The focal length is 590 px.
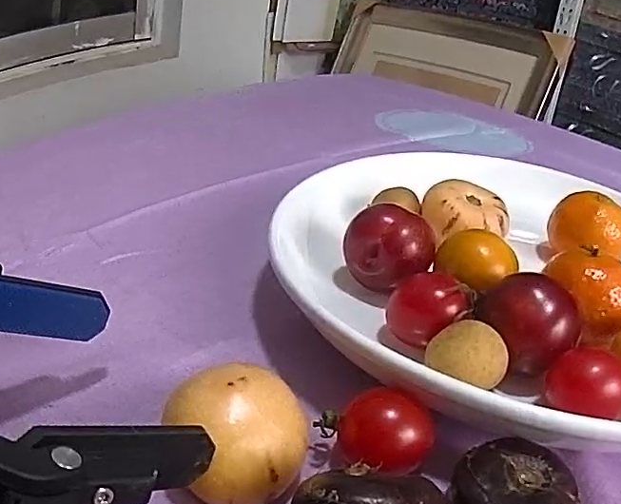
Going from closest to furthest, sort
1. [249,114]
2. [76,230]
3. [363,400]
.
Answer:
[363,400] → [76,230] → [249,114]

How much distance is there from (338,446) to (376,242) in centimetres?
10.0

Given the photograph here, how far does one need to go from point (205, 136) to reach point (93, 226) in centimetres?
19.2

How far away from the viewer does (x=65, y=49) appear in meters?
1.315

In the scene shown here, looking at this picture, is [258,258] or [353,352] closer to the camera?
[353,352]

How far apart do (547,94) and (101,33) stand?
3.624 ft

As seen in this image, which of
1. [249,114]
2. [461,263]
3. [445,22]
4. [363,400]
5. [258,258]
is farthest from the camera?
[445,22]

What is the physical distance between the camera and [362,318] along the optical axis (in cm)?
24.7

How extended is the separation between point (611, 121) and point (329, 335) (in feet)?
4.357

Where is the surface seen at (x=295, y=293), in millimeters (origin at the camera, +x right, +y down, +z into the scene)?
(-5, 15, 212)

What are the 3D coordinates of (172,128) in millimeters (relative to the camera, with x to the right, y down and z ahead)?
(-135, -120, 541)

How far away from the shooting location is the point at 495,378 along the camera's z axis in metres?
0.192

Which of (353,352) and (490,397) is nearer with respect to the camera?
(490,397)

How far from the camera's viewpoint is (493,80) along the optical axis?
1.353 metres

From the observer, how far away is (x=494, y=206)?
295mm

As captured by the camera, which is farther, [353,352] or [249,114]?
[249,114]

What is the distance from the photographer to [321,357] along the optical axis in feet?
0.784

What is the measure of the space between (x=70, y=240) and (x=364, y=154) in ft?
0.827

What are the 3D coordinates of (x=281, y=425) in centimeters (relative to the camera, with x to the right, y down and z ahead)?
(-0.9, 4.9, 16.3)

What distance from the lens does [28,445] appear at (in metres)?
0.108

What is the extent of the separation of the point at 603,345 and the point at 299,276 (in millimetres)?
132

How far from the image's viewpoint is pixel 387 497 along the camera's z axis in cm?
12.9

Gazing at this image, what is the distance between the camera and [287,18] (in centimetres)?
159.0
